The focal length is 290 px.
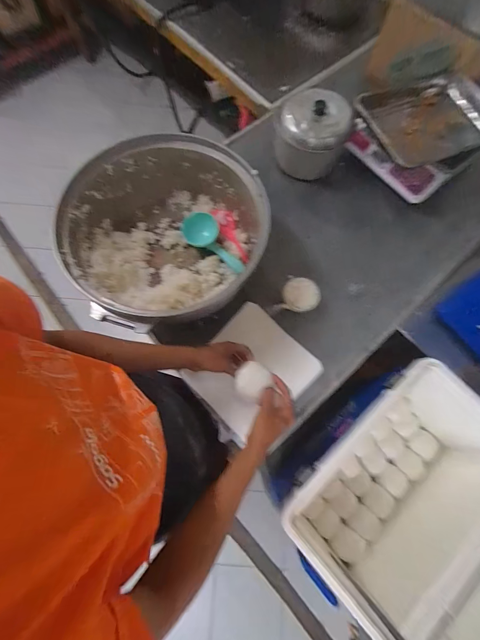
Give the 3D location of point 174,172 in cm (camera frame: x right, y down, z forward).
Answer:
(-17.8, -40.3, 80.0)

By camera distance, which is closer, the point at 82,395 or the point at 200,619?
the point at 82,395

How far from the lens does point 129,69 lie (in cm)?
186.0

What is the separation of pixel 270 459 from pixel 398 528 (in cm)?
35.5

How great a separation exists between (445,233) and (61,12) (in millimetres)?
2277

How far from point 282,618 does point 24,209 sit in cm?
259.4

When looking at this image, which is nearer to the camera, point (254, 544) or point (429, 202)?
point (429, 202)

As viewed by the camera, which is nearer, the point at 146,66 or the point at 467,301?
the point at 467,301

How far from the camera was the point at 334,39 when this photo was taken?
1173 mm

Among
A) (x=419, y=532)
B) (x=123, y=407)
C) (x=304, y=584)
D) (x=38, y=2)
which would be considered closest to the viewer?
(x=123, y=407)

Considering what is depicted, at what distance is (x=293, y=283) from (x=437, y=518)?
667mm

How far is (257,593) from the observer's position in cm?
127.1

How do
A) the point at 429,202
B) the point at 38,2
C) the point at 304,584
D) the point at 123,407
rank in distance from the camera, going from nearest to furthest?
the point at 123,407, the point at 429,202, the point at 304,584, the point at 38,2

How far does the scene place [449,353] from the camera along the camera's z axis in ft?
2.42

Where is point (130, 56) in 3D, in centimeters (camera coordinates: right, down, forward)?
(-68.5, -164.0, 182.2)

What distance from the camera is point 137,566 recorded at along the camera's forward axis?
1.216 ft

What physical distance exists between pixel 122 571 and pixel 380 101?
1214 mm

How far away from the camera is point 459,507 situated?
2.248ft

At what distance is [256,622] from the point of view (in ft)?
4.02

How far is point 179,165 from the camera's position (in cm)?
78.2

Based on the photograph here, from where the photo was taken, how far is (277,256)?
95.7cm

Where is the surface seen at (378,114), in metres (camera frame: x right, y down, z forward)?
(0.417, -0.619, 0.879)

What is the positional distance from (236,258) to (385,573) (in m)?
0.84
